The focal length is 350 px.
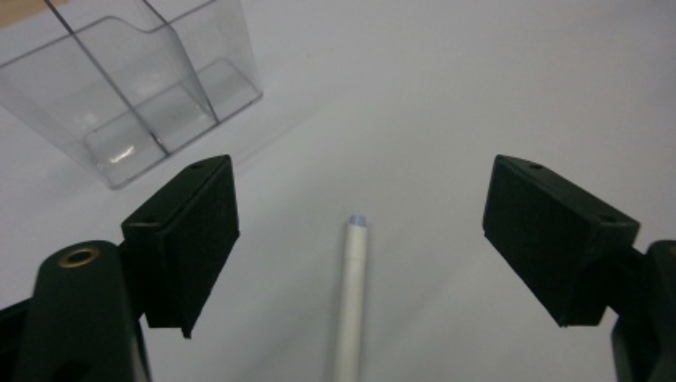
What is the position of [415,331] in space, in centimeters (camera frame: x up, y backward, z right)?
(-7.8, -19.0, 4.3)

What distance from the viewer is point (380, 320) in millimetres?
193

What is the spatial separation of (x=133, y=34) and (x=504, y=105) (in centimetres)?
24.7

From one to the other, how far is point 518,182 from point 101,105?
20.4cm

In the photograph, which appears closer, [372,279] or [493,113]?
[372,279]

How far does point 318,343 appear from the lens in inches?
7.41

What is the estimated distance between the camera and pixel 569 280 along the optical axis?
0.075m

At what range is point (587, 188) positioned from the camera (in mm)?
230

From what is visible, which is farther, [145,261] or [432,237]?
[432,237]

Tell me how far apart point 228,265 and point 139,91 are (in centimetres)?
11.2

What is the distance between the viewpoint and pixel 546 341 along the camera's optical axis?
0.187 metres

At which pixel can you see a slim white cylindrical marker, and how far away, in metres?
(351, 293), 0.193 metres

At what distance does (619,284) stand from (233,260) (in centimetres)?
18.7

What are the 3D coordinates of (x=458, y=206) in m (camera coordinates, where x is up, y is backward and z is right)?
(-0.010, -0.225, 0.078)

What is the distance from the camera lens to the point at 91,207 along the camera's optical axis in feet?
0.752

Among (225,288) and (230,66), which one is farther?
(230,66)

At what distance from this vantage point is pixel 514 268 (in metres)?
0.096

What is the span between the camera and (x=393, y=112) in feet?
0.861
